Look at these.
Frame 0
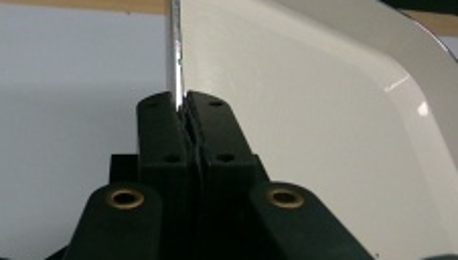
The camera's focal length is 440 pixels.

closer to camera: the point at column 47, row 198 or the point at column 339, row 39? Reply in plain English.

The point at column 47, row 198 is closer.

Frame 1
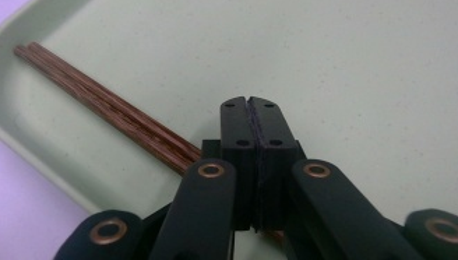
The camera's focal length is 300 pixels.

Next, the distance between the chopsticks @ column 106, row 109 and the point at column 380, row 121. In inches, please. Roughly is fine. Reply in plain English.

Around 4 inches.

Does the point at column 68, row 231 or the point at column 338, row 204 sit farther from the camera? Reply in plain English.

My answer is the point at column 68, row 231.

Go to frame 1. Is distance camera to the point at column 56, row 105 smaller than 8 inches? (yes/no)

Yes.

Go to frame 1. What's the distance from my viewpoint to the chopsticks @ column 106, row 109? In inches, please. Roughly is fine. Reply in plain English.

About 4 inches.

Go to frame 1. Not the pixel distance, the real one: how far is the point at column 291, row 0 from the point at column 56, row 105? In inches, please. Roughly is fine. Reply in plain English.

Straight line: 4 inches.

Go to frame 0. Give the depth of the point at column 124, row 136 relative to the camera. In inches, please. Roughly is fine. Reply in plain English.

The camera is 9 inches from the point at column 124, row 136.

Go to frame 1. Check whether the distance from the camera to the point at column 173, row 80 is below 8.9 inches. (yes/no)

Yes.

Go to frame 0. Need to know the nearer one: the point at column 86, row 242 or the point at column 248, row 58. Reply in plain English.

The point at column 86, row 242 is in front.

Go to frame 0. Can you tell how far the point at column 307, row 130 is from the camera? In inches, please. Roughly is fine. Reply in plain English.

Roughly 8 inches from the viewpoint.

